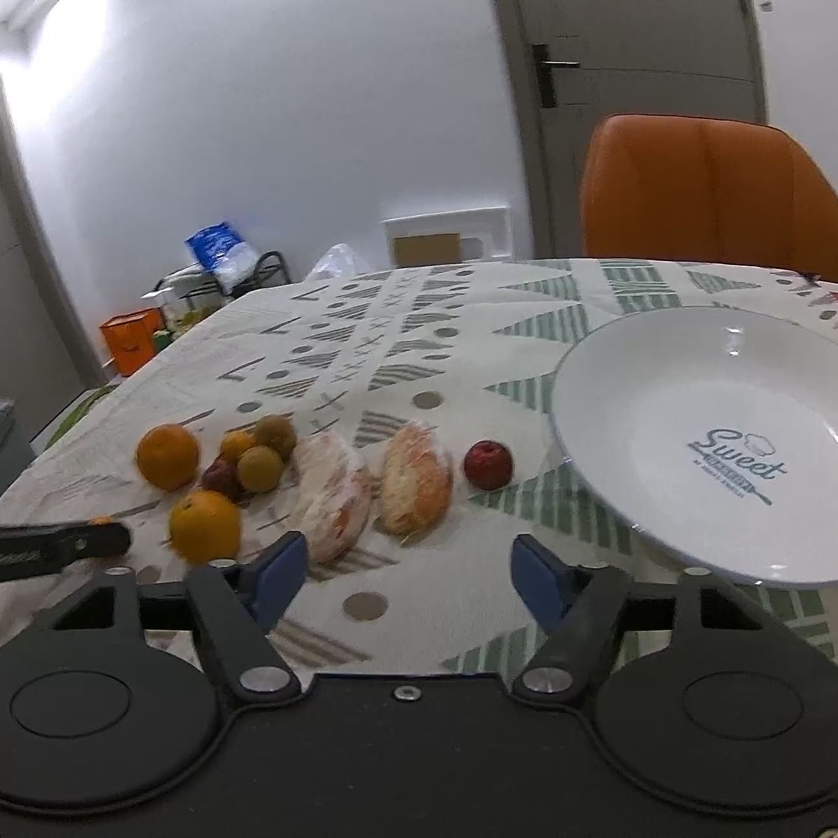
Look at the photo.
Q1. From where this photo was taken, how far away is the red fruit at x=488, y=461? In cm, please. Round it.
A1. 22 cm

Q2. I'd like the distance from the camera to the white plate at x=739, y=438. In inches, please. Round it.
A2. 8 in

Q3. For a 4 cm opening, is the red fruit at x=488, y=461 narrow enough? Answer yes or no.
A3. Yes

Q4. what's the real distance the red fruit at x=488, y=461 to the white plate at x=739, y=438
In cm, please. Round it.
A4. 14 cm

